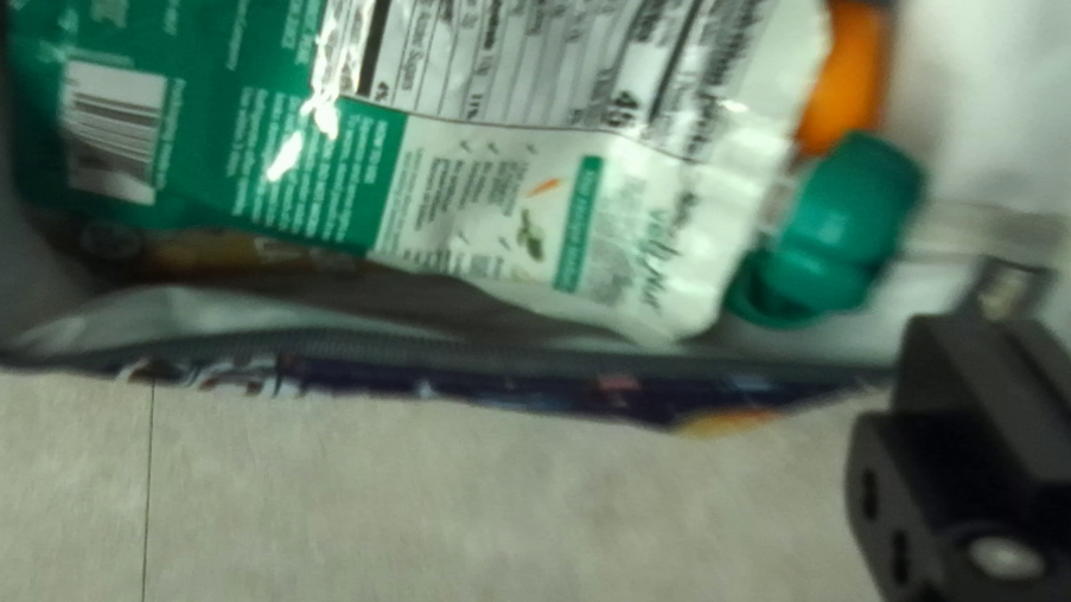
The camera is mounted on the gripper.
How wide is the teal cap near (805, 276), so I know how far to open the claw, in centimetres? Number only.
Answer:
1.9
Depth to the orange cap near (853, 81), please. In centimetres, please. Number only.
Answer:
22.5
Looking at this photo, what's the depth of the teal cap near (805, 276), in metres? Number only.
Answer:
0.218
